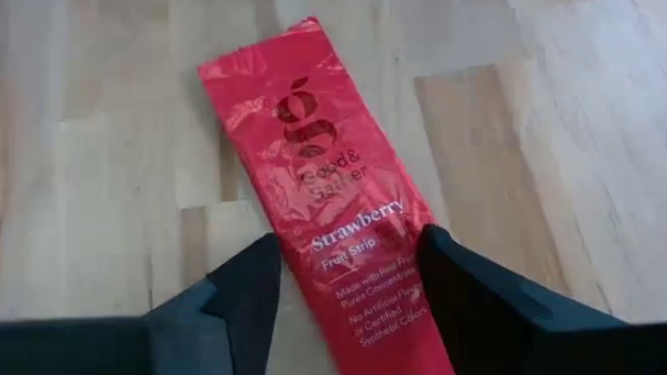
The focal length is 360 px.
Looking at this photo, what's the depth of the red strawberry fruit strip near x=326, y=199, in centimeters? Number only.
11
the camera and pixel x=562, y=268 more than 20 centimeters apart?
no
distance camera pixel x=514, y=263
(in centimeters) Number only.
12
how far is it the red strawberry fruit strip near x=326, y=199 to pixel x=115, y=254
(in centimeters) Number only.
8
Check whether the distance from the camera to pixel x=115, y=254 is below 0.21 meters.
yes
